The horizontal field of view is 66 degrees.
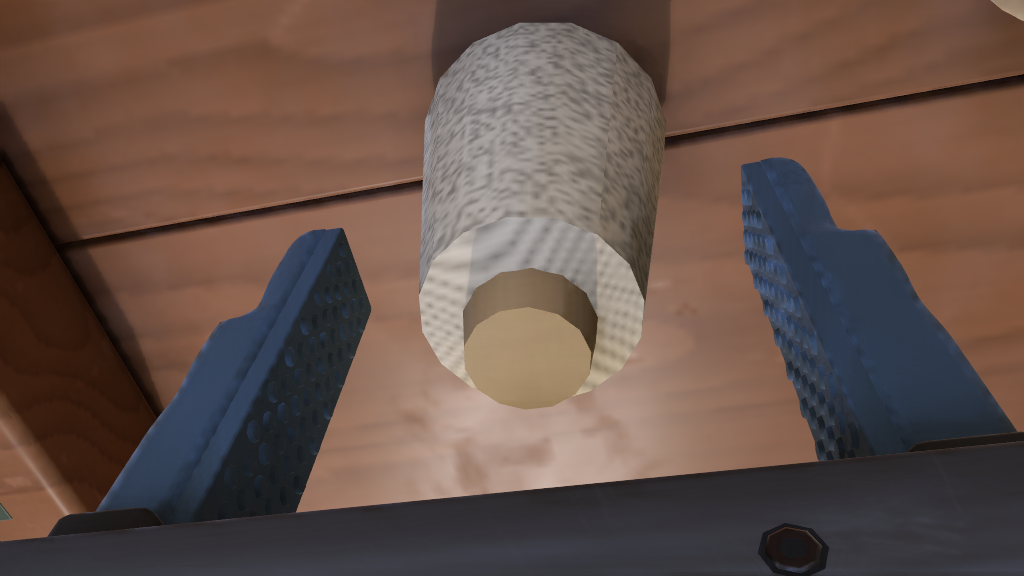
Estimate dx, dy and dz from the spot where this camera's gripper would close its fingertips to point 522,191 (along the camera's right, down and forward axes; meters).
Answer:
(-0.004, -0.007, -0.025)

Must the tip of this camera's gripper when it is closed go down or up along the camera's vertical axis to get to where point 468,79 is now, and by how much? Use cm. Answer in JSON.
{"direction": "up", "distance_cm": 3.6}

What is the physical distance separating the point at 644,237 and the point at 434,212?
38 millimetres

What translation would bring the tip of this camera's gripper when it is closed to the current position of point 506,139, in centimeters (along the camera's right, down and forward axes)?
(-0.7, -1.8, -1.1)

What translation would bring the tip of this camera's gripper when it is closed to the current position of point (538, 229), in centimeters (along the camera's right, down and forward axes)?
(-0.2, 0.0, -3.0)

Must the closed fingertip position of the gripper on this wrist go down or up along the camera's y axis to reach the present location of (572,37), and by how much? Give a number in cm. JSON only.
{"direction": "up", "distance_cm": 4.6}

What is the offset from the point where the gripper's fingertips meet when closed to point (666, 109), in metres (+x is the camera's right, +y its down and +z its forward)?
(0.034, -0.037, 0.049)

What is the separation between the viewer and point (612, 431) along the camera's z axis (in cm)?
26.2

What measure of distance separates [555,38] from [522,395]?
0.086 m

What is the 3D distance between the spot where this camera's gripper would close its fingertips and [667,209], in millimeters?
75

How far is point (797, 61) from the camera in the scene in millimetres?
193

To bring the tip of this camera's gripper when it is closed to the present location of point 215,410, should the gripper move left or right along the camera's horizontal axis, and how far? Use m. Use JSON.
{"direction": "left", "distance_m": 0.047}

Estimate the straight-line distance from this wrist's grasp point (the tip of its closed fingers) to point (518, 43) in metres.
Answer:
0.048

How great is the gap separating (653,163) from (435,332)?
6.1 centimetres

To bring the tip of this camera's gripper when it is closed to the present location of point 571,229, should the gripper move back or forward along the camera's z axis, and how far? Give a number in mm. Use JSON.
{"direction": "back", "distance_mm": 30}

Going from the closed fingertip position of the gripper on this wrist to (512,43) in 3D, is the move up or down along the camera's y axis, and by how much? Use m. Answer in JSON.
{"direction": "up", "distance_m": 0.045}

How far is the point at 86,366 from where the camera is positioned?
23.9 cm

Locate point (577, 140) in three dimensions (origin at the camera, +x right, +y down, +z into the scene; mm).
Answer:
(12, -27, 142)

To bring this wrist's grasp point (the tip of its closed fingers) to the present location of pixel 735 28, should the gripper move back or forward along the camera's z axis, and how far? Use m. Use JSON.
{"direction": "forward", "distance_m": 0.038}

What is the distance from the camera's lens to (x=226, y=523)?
0.071 meters
